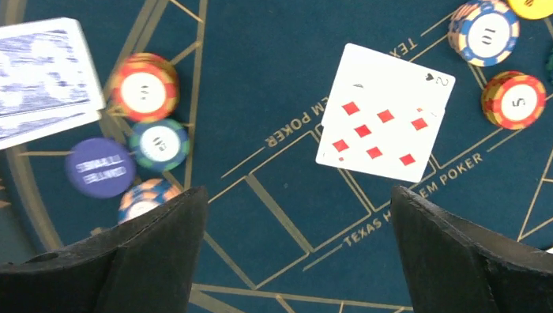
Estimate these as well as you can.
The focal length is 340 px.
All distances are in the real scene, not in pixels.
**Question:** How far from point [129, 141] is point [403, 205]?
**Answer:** approximately 0.213 m

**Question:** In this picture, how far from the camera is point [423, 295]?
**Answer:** approximately 0.108 m

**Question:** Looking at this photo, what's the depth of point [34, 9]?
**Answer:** approximately 0.240 m

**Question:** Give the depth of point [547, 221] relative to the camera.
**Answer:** approximately 0.282 m

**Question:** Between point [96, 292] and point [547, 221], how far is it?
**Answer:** approximately 0.346 m

